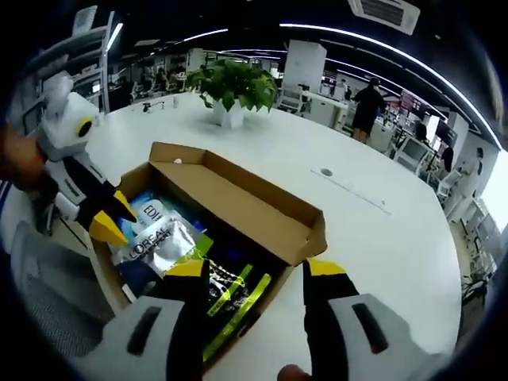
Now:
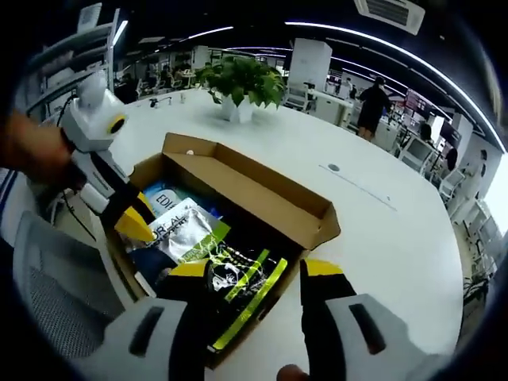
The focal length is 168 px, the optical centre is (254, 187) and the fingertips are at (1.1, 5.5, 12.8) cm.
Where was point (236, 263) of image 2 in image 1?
[219, 278]
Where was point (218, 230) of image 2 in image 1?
[201, 244]
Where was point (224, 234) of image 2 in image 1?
[207, 248]
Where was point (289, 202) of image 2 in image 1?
[278, 211]
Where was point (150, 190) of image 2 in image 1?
[138, 201]
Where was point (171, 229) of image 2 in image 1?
[155, 242]
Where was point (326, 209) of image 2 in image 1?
[316, 219]
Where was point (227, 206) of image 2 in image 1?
[211, 219]
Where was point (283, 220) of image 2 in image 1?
[270, 231]
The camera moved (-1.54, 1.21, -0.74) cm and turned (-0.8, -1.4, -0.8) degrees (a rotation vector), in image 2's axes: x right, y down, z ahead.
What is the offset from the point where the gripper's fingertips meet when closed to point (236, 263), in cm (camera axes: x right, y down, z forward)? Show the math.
Match in image 1: (219, 278)
Lens distortion: too large to triangulate
Estimated depth ≈ 16.3 cm
Right of the camera ≈ -1.9 cm
Down from the camera ≈ 8.0 cm
From the fingertips = (right, down, depth) - fingertips = (-1.9, 8.0, 16.3) - (1.1, 5.5, 12.8) = (-3.0, 2.5, 3.5) cm
Is that point where the fingertips would close? no
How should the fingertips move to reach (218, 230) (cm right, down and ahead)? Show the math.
Match in image 1: (201, 244)
Lens distortion: too large to triangulate
Estimated depth ≈ 19.4 cm
Right of the camera ≈ -4.3 cm
Down from the camera ≈ 5.2 cm
From the fingertips = (right, down, depth) - fingertips = (-4.3, 5.2, 19.4) - (1.1, 5.5, 12.8) = (-5.4, -0.3, 6.6) cm
Is that point where the fingertips would close? no
